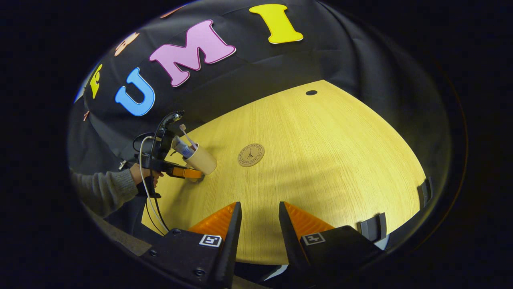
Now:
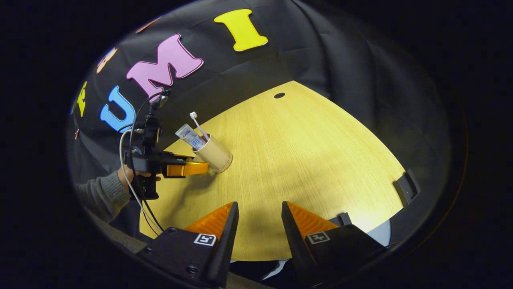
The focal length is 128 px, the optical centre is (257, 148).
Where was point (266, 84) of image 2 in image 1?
[297, 79]
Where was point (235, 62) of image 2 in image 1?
[269, 54]
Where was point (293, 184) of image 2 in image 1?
[331, 182]
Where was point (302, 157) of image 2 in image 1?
[340, 156]
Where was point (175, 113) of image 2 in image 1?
[200, 99]
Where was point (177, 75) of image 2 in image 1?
[206, 60]
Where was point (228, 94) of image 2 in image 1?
[258, 86]
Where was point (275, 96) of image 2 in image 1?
[306, 93]
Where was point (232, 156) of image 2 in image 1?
[262, 149]
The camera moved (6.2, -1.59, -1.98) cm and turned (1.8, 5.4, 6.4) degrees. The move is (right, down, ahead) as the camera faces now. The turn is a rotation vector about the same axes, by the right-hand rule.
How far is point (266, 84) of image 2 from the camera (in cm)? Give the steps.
In image 1: (297, 79)
Lens distortion: too large to triangulate
Depth ~ 60.9 cm
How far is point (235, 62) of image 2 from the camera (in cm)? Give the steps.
In image 1: (269, 54)
Lens distortion: too large to triangulate
Depth ~ 47.4 cm
